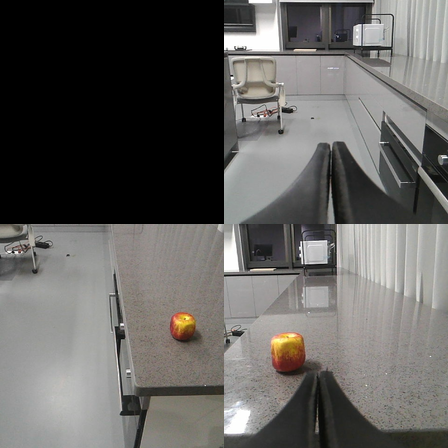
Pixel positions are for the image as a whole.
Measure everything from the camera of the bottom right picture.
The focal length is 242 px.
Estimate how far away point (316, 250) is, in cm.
274.7
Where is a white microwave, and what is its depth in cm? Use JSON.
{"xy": [314, 252], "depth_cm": 274.9}
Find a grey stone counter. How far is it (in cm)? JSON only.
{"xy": [394, 365], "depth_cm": 46.6}
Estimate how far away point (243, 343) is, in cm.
62.2
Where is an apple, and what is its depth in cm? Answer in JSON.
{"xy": [288, 352], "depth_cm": 43.1}
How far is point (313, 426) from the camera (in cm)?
7.3
